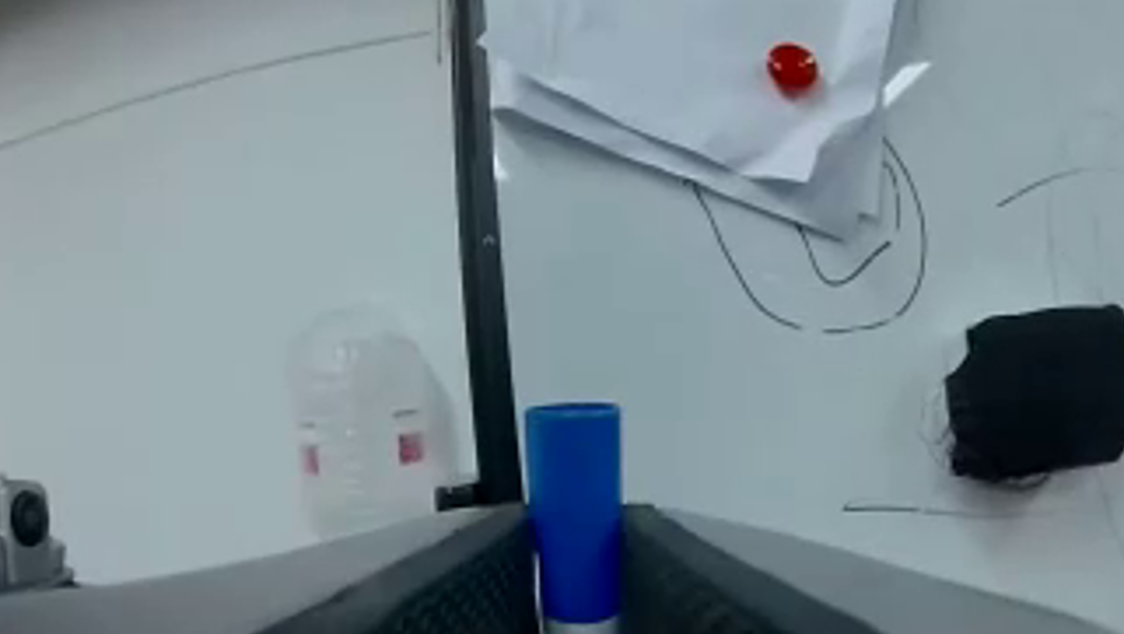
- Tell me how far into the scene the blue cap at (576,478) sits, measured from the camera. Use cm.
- 10.0 cm, roughly.
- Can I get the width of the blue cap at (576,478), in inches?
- Somewhere near 0.7 in.
